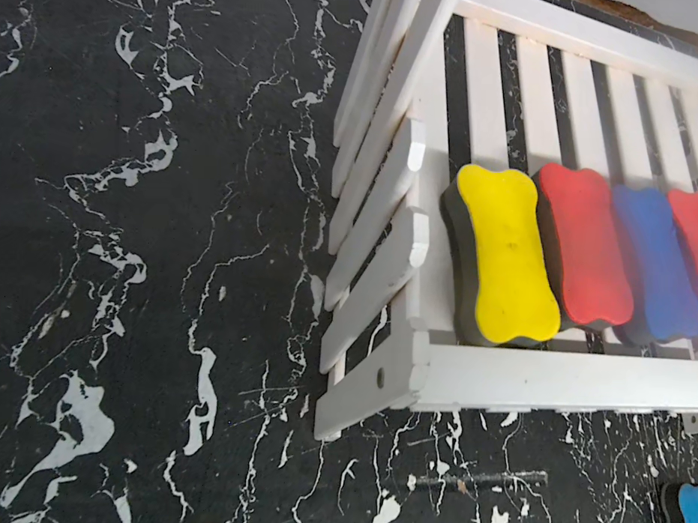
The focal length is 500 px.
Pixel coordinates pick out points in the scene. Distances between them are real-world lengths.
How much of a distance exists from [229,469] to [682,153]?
0.303m

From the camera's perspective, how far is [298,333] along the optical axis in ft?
1.049

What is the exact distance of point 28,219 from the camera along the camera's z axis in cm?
31.5

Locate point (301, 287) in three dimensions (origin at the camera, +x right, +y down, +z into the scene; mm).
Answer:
(-26, 15, 330)

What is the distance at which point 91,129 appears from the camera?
0.340 m

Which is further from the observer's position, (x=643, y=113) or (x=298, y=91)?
(x=298, y=91)

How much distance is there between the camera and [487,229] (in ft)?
0.635

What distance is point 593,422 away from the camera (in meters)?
0.333

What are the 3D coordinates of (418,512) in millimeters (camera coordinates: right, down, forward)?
(43, 138, 293)

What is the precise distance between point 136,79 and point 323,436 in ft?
0.792

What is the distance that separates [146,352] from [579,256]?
0.231 meters

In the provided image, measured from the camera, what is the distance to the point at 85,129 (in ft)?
1.115

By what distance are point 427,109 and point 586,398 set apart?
0.136 metres

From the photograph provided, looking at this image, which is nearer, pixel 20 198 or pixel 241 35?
pixel 20 198

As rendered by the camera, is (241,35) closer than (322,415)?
No

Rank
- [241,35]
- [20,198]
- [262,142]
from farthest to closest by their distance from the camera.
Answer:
1. [241,35]
2. [262,142]
3. [20,198]

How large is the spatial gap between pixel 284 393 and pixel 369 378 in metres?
0.125

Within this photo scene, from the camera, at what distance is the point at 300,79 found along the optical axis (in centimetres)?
38.6

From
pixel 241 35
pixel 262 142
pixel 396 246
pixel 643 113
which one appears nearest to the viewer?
pixel 396 246

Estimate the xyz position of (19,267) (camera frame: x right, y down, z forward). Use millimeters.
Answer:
(-163, 3, 306)

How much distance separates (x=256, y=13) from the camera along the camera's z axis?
1.304ft

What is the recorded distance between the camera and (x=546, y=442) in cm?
32.1

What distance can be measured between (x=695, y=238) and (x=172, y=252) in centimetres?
28.6
